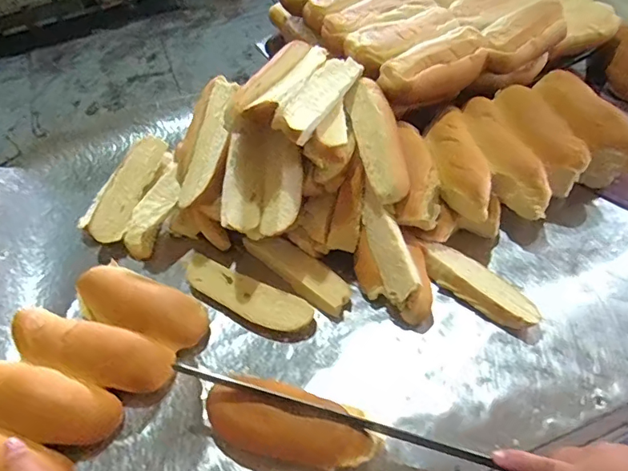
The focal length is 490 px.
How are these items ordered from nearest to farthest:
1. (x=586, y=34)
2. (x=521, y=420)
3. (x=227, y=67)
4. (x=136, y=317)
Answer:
(x=521, y=420), (x=136, y=317), (x=586, y=34), (x=227, y=67)

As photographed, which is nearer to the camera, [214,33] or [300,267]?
[300,267]

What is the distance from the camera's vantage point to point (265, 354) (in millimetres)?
512

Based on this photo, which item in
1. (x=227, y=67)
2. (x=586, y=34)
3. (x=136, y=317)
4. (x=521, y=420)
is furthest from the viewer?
(x=227, y=67)

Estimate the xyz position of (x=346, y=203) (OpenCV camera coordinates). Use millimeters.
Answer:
(35, -35, 523)

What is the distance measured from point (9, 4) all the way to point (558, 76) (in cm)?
243.9

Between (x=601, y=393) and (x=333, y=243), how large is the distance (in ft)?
0.99

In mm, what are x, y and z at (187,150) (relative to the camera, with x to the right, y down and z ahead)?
(-138, -93, 554)

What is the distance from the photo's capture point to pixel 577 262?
53.6cm

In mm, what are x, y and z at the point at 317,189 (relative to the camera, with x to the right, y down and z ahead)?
(4, -50, 533)

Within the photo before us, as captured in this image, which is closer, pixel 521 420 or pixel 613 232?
pixel 521 420

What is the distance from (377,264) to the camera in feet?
1.68

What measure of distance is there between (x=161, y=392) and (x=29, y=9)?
2364 mm

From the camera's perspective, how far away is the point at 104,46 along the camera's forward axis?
240.5 cm

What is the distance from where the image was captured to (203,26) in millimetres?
2443

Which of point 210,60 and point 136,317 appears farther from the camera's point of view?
point 210,60

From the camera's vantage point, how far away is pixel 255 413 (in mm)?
417

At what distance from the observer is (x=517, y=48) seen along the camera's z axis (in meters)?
0.56

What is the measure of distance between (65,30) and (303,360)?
8.083 feet

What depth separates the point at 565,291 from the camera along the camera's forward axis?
1.684ft

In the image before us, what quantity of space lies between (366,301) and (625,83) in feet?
1.68

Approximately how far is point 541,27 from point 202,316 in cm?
52.2

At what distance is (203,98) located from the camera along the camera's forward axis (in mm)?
575
